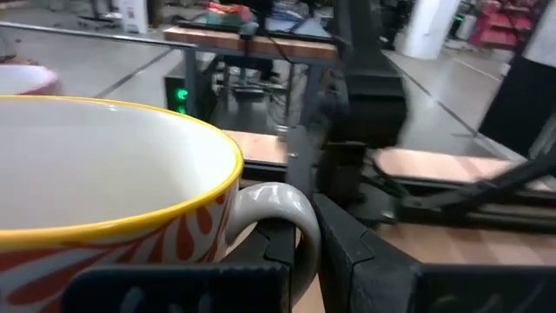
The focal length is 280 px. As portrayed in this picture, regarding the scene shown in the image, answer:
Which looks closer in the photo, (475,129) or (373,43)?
(373,43)

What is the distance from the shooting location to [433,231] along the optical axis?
0.336 m

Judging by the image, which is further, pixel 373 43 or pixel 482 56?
pixel 482 56

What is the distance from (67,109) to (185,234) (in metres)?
0.092

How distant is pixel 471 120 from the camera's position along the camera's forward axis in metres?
2.869

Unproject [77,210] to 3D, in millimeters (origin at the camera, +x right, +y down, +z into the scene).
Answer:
(-87, 22, 120)

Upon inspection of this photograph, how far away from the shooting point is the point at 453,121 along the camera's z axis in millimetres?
2872

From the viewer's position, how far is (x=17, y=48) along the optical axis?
11.279 ft

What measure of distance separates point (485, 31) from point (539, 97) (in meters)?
3.522

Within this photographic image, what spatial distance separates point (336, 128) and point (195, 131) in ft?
0.594

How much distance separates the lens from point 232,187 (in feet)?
0.264

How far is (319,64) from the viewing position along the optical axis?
1317mm

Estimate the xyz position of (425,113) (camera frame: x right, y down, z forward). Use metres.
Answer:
(1.530, -0.476, 2.951)

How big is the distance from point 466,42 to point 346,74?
6104 millimetres

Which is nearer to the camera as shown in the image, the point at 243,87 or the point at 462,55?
the point at 243,87

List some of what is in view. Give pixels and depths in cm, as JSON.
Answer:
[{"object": "patterned mug", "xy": [113, 209], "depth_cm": 12.4}]

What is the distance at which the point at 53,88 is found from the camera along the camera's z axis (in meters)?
0.217

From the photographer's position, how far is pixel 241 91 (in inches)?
100.34
